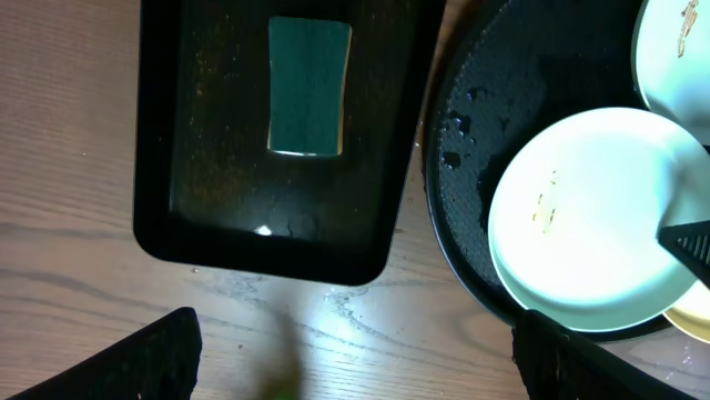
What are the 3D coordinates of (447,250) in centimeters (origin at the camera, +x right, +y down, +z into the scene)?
(7.7, 4.3, 31.0)

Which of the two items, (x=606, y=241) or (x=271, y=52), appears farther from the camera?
(x=606, y=241)

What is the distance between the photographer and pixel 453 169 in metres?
0.301

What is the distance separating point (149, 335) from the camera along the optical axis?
7.5 cm

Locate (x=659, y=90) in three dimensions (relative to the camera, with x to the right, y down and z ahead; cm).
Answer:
(24.3, -8.9, 28.8)

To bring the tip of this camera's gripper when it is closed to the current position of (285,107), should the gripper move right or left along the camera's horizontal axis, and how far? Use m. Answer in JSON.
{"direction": "left", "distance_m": 0.049}

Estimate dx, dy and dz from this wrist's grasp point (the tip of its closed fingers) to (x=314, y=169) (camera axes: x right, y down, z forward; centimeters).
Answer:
(-3.5, -5.9, 19.7)

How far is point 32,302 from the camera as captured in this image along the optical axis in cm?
30.3

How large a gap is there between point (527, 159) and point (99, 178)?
1.119 ft

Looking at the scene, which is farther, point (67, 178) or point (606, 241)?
point (606, 241)

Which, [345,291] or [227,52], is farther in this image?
[345,291]

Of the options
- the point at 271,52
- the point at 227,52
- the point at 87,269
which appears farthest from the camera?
the point at 87,269

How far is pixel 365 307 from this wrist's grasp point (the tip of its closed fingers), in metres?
0.244

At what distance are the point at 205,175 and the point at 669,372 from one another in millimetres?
507

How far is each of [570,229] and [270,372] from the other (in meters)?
0.303

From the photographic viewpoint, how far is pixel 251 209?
0.296 meters

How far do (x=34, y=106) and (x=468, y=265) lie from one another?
36.5 cm

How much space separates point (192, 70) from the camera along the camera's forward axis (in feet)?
0.869

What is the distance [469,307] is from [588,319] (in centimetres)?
10.3

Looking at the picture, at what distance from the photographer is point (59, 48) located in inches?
10.03

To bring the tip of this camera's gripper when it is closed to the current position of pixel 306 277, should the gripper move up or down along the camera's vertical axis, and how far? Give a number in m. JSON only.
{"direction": "down", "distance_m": 0.029}

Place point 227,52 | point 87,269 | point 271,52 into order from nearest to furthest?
point 271,52, point 227,52, point 87,269

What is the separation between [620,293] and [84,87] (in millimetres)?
471

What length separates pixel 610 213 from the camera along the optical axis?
30.8cm

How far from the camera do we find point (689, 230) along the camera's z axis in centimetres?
27.6

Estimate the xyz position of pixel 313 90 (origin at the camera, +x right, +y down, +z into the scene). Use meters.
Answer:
(-0.031, -0.075, 0.246)

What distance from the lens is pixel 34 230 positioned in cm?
28.7
